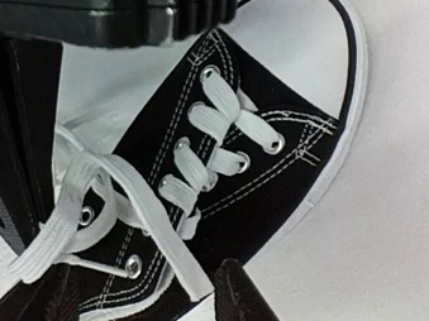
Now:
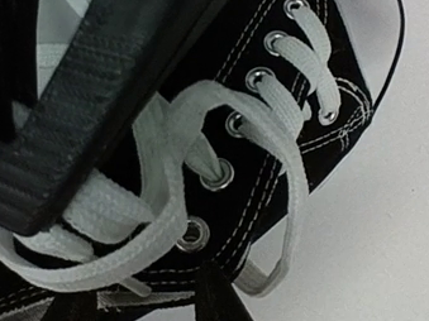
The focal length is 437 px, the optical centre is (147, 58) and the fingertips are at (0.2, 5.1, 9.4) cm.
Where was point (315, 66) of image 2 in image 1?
[217, 122]
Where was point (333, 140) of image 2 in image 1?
[292, 162]
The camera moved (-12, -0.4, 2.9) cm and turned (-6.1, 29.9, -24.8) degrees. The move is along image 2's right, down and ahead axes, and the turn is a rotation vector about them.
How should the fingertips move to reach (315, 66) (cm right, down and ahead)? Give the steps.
In image 1: (217, 122)
Lens distortion: large, but it has little effect on this depth
Corrected for the turn = (217, 122) rotated by (6.1, -29.9, 24.8) degrees = (-37, 51)
Disparity in x = -37 - 315 = -352 px
Pixels from centre = -37 - 147 = -184 px
Depth = (focal length · move right - pixels from centre · move ahead) / disparity = (437 · (-12) - (-184) · 2.9) / (-352) = (-5244 - (-533.6)) / (-352) = -4710.4 / (-352) = 13.4 cm
Right of the camera ≈ 5.4 cm
Down from the camera ≈ 0.2 cm
Offset = (right, down, depth) - fingertips = (5.4, 0.2, 13.4) - (0.2, 5.1, 9.4) = (5.2, -4.9, 4.0) cm
Between the fingers? no
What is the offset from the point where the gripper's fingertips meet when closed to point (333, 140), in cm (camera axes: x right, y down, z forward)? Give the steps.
In image 1: (292, 162)
Lens distortion: large, but it has little effect on this depth
Corrected for the turn = (292, 162) rotated by (6.1, -29.9, 24.8) degrees = (18, 114)
Disparity in x = 18 - 333 = -315 px
Pixels from centre = 18 - 147 = -129 px
Depth = (focal length · move right - pixels from centre · move ahead) / disparity = (437 · (-12) - (-129) · 2.9) / (-315) = (-5244 - (-374.1)) / (-315) = -4869.9 / (-315) = 15.5 cm
Right of the camera ≈ 7.1 cm
Down from the camera ≈ 3.2 cm
Offset = (right, down, depth) - fingertips = (7.1, 3.2, 15.5) - (0.2, 5.1, 9.4) = (6.9, -1.9, 6.1) cm
Between the fingers? no
